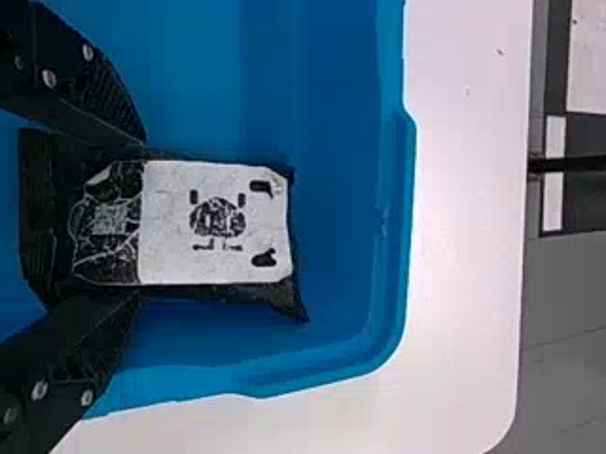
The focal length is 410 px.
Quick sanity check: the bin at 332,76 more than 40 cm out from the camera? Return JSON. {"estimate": false}
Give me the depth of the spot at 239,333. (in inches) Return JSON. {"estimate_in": 7.5}
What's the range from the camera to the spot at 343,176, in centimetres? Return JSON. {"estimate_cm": 20.9}
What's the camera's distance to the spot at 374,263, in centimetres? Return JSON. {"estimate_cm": 19.8}
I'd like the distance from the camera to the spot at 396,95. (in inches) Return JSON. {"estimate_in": 7.7}
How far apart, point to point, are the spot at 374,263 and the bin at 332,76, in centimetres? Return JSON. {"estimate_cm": 9.8}
